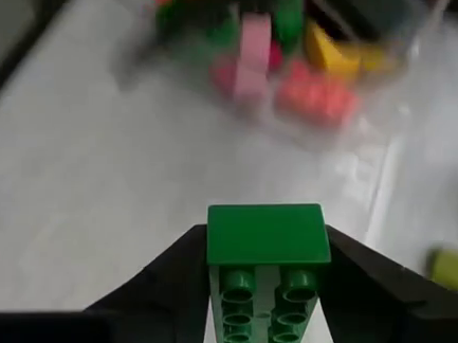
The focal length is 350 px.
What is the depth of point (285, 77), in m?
0.312
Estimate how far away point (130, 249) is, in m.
0.267
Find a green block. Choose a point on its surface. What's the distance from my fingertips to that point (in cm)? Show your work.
Where the fingertips would meet: pixel (256, 243), depth: about 10.9 cm
Green block: pixel (269, 255), depth: about 8.7 cm
Ahead = object depth - fingertip depth = 8.7 - 10.9 = -2.2 cm
Right of the fingertips: about 0.1 cm
Down from the fingertips: about -0.1 cm
Total distance = sqrt(ahead^2 + right^2 + down^2) = sqrt((-2.2)^2 + 0.1^2 + (-0.1)^2) = 2.2 cm
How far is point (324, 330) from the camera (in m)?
0.243
